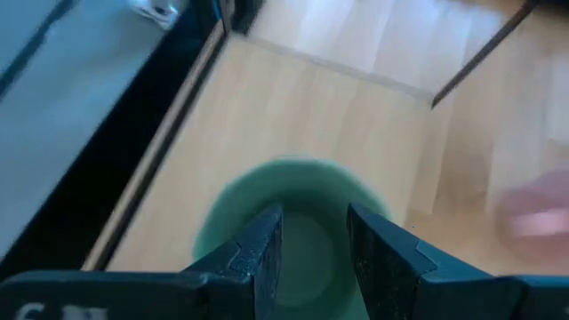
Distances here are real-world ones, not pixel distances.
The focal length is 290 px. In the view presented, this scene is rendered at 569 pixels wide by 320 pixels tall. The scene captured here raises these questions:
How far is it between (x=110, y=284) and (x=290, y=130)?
0.688ft

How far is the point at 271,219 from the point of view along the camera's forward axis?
0.291 feet

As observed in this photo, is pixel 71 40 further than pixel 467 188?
Yes

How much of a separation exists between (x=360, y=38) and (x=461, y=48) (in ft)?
0.386

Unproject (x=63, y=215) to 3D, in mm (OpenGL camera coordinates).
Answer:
(-307, -73, -391)

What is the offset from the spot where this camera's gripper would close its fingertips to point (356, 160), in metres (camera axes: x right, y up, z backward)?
(0.046, 0.021, -0.124)

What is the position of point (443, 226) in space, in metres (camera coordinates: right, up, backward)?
(0.143, -0.058, -0.263)

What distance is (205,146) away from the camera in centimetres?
23.1

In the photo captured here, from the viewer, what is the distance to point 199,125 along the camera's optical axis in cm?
23.6

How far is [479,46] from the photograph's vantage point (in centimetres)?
32.9

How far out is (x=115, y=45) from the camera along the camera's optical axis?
3.991 feet

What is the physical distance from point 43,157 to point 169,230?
3.839ft

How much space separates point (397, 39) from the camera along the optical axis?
328 millimetres

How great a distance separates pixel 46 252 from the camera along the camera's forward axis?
0.381m

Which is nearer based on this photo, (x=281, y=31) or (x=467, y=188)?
(x=467, y=188)

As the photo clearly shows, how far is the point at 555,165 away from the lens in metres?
0.284

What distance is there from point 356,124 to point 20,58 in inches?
60.56

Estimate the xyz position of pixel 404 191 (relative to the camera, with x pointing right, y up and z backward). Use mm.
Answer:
(93, -23, -228)

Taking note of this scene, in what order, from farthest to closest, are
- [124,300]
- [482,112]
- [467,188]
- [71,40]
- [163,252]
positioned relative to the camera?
[71,40] → [482,112] → [467,188] → [163,252] → [124,300]

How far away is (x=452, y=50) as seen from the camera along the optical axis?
32.6 centimetres

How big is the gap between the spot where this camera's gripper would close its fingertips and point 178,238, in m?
0.139

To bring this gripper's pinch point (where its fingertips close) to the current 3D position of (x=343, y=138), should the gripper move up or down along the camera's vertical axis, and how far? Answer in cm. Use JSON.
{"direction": "up", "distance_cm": 3.9}

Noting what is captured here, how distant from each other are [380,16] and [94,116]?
3.776ft

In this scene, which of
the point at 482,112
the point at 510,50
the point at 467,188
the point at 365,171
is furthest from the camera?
the point at 510,50

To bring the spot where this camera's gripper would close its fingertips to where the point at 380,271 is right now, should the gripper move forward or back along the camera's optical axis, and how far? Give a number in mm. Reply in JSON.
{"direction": "back", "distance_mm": 34}

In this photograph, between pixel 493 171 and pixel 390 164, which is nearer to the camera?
pixel 390 164

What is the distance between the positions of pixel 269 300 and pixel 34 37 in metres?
1.654
